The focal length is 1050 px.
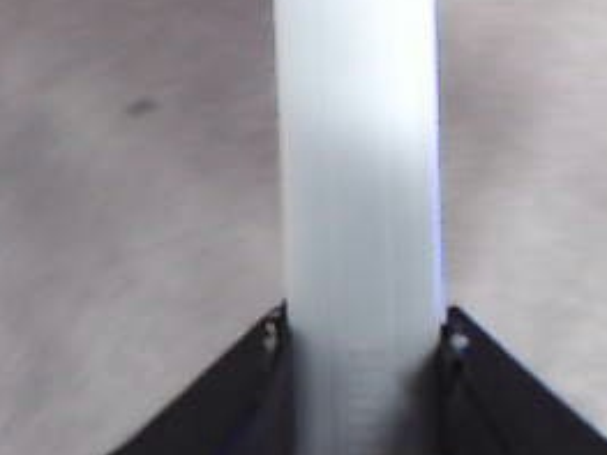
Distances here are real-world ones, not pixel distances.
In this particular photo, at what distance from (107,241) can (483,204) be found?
0.10 meters

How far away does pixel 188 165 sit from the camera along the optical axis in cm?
28.2

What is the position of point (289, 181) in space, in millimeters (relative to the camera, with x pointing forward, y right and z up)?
(117, -2, 5)

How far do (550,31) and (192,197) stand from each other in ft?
0.34

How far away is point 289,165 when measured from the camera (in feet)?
0.38

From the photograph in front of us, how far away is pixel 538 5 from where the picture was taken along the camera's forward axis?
0.26 metres

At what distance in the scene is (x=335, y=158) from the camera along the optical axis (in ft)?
0.37

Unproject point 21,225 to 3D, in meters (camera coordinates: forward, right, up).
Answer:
(0.295, -0.077, 0.001)

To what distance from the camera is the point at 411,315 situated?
0.12 m

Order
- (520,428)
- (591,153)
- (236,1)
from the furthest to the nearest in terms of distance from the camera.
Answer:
1. (236,1)
2. (591,153)
3. (520,428)

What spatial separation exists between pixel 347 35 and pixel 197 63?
0.17m

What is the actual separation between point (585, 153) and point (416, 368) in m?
0.15

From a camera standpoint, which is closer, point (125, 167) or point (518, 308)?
point (518, 308)

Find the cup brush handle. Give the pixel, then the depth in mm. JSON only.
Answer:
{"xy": [349, 40], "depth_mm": 110}

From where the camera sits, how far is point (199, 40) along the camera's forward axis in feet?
0.92

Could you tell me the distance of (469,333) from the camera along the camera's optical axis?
0.398 feet

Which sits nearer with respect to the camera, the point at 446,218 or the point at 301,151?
the point at 301,151

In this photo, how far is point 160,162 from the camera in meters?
0.28
